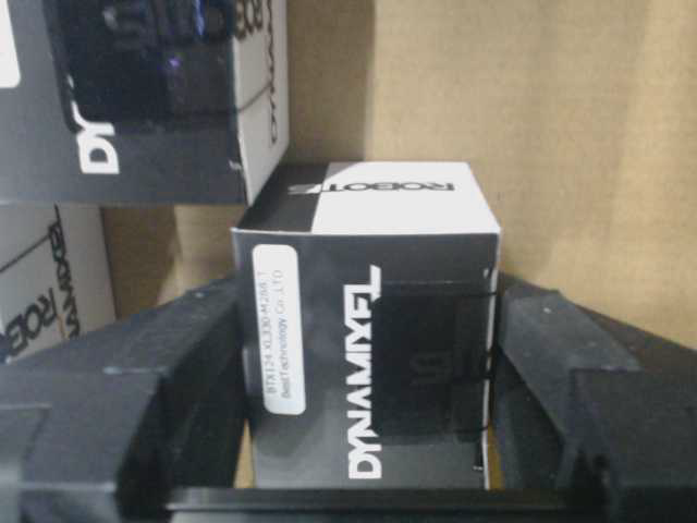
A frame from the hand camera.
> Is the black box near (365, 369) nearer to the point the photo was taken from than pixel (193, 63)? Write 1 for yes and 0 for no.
0
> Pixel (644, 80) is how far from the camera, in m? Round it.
0.16 m.
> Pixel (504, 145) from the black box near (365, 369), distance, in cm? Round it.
7 cm.
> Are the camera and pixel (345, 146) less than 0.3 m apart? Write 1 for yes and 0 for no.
1
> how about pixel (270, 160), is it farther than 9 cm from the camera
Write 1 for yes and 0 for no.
1
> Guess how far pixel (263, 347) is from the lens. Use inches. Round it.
5 in.
